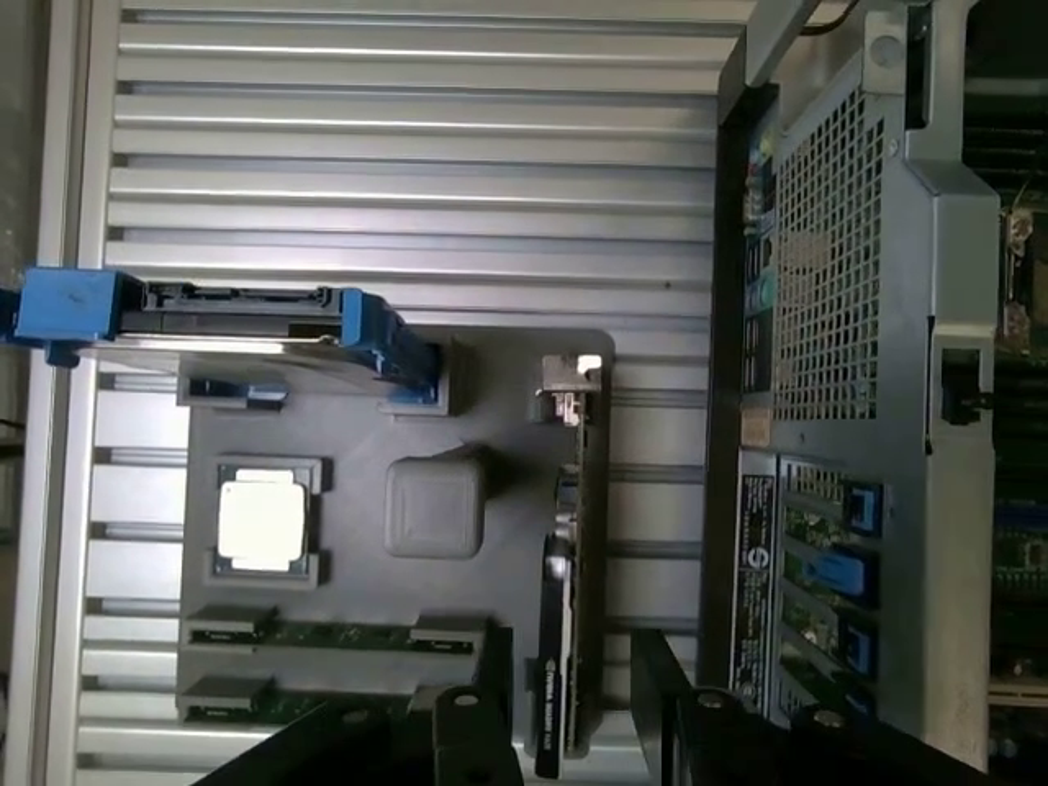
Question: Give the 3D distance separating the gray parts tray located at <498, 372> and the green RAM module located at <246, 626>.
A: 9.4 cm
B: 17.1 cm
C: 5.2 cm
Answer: B: 17.1 cm

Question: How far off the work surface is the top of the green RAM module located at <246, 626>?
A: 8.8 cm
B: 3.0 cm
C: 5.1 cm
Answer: B: 3.0 cm

